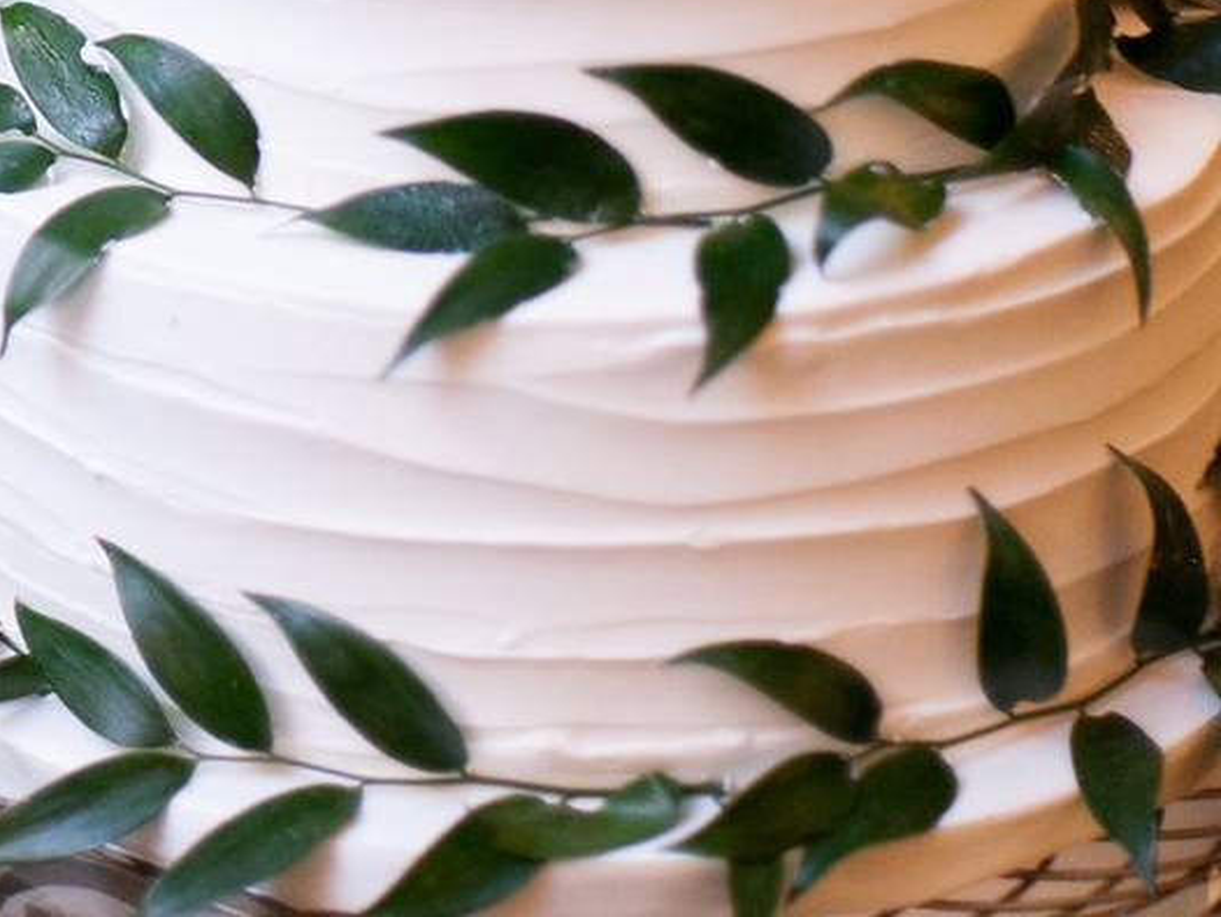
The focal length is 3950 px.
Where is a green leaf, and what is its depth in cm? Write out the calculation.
Position in the image: (732, 121)
Opposite edges: (595, 73), (829, 163)
Size in the image = √((829 - 595)² + (163 - 73)²) = 251 px
Physical size ≈ 5.4 cm
Depth = focal length × physical size / size in the image = 3950 × 5.4 / 251 = 85.0 cm
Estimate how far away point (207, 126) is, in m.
0.866
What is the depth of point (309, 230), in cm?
85.8
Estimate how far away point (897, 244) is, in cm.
84.9
